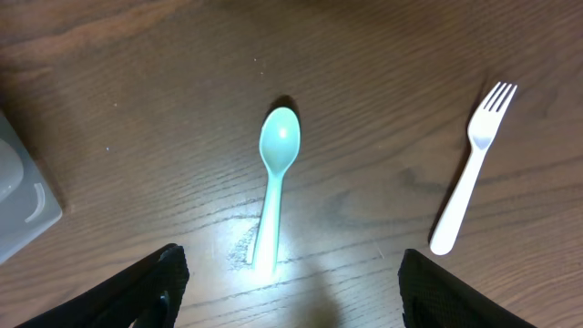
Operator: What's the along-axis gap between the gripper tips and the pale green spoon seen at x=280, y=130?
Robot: 6.0 in
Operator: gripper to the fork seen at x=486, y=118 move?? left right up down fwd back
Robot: Right: 6.4 in; up: 0.1 in; forward: 6.5 in
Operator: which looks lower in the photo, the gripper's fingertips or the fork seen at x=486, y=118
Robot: The gripper's fingertips
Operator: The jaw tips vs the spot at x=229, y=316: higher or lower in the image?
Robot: Higher
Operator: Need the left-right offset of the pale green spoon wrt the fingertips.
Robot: Left: 0.3 in
